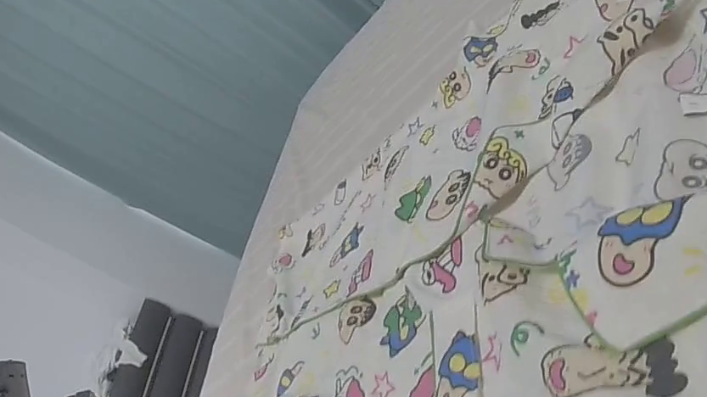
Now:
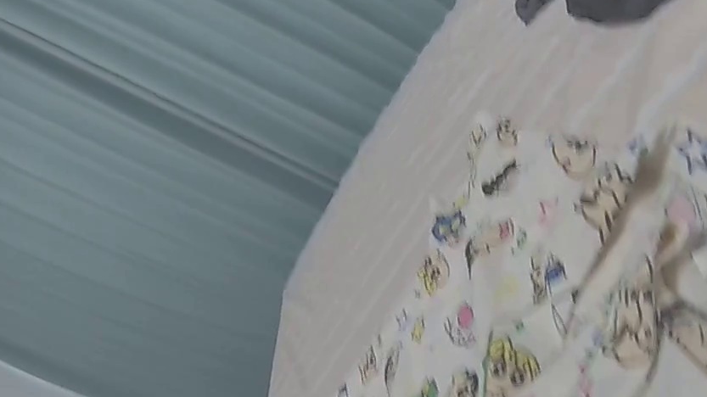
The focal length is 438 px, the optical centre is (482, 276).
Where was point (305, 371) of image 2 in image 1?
[309, 172]
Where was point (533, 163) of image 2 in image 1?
[574, 3]
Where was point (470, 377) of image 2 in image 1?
[464, 175]
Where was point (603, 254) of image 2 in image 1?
[609, 85]
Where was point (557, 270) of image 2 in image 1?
[566, 92]
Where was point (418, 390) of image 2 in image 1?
[412, 186]
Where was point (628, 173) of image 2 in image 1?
[651, 18]
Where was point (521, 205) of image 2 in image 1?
[552, 38]
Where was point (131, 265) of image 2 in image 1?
[154, 53]
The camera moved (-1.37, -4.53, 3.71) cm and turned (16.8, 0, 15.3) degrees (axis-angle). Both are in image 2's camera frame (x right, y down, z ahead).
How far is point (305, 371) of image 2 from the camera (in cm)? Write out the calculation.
In image 1: (309, 172)
Lens distortion: too large to triangulate
Depth by eye: about 77.5 cm
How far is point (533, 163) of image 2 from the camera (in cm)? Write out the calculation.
In image 1: (574, 3)
Lens distortion: too large to triangulate
Depth by eye: about 33.7 cm
